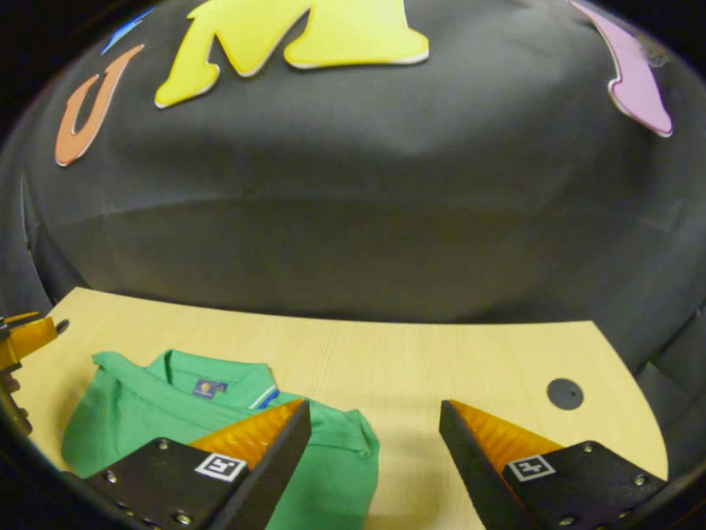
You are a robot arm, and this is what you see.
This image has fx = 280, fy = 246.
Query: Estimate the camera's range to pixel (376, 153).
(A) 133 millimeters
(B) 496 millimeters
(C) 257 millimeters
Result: (C) 257 millimeters
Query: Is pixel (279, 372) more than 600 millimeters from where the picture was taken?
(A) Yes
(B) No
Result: (B) No
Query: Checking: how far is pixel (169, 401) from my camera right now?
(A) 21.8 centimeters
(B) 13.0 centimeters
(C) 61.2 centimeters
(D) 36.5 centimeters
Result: (A) 21.8 centimeters
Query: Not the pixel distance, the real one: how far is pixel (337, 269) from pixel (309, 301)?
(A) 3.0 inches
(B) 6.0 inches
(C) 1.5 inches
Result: (A) 3.0 inches
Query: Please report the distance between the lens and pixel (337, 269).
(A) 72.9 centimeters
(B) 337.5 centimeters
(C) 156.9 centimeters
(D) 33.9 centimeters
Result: (D) 33.9 centimeters
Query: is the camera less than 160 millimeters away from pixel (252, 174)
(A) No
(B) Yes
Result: (A) No
